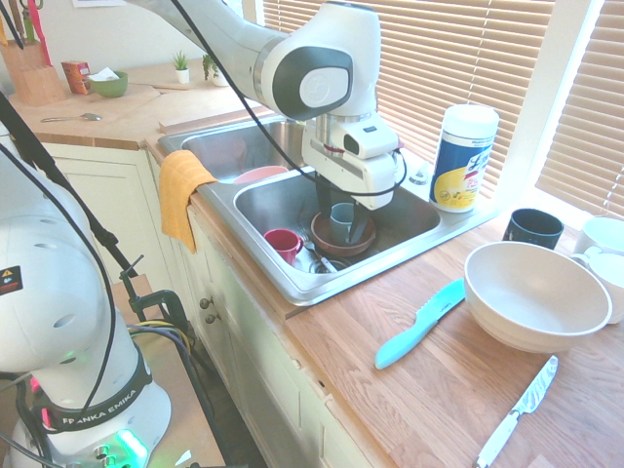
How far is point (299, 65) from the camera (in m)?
0.427
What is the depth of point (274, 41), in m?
0.453
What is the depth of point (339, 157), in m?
0.588
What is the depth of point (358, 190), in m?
0.570
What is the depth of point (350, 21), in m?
0.453
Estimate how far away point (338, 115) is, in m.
0.523
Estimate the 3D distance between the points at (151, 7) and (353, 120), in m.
0.267
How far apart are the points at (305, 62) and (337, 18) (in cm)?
7.7
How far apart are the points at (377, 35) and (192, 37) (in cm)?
22.5
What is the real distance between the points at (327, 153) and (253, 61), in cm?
19.2
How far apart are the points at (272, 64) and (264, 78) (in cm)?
2.0
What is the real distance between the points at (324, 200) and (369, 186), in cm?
15.4
